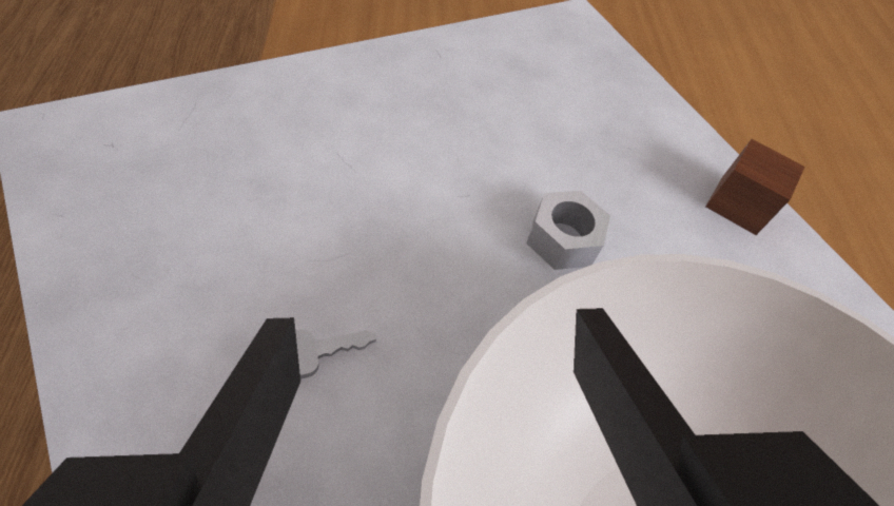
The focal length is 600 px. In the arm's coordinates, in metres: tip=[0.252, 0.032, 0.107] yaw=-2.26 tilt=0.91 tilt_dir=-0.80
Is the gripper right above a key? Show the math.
Key: at (327, 348)
Spot straight below the gripper: (401, 467)
Error right in the image ≈ -0.029 m
Error up in the image ≈ 0.045 m
Image right, in the arm's axes = (cos(yaw), sin(yaw)) = (cos(-2.26), sin(-2.26)) = (-0.636, -0.772)
Image up, in the arm's axes = (-sin(yaw), cos(yaw)) = (0.772, -0.636)
Move = error right · image right + error up · image up = -0.029 · (-0.636, -0.772) + 0.045 · (0.772, -0.636) = (0.053, -0.006) m
Goal = tip + move = (0.252, 0.032) + (0.053, -0.006) = (0.305, 0.026) m
Length of the move = √(0.053² + (-0.006)²) = 0.053 m
Lined up (within 0.02 m)? 0.053 ≥ 0.02, so no
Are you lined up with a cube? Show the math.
Cube: at (755, 187)
Spot straight below the gripper: (401, 467)
Error right in the image ≈ 0.168 m
Error up in the image ≈ 0.125 m
Image right, in the arm's axes = (cos(yaw), sin(yaw)) = (cos(-2.26), sin(-2.26)) = (-0.636, -0.772)
Image up, in the arm's axes = (-sin(yaw), cos(yaw)) = (0.772, -0.636)
Move = error right · image right + error up · image up = 0.168 · (-0.636, -0.772) + 0.125 · (0.772, -0.636) = (-0.010, -0.209) m
Goal = tip + move = (0.252, 0.032) + (-0.010, -0.209) = (0.242, -0.177) m
Length of the move = √((-0.010)² + (-0.209)²) = 0.209 m
Lined up (within 0.02 m)? 0.209 ≥ 0.02, so no
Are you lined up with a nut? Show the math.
Nut: at (575, 217)
Spot straight below the gripper: (401, 467)
Error right in the image ≈ 0.081 m
Error up in the image ≈ 0.115 m
Image right, in the arm's axes = (cos(yaw), sin(yaw)) = (cos(-2.26), sin(-2.26)) = (-0.636, -0.772)
Image up, in the arm's axes = (-sin(yaw), cos(yaw)) = (0.772, -0.636)
Move = error right · image right + error up · image up = 0.081 · (-0.636, -0.772) + 0.115 · (0.772, -0.636) = (0.037, -0.136) m
Goal = tip + move = (0.252, 0.032) + (0.037, -0.136) = (0.289, -0.104) m
Length of the move = √(0.037² + (-0.136)²) = 0.141 m
Lined up (within 0.02 m)? 0.141 ≥ 0.02, so no
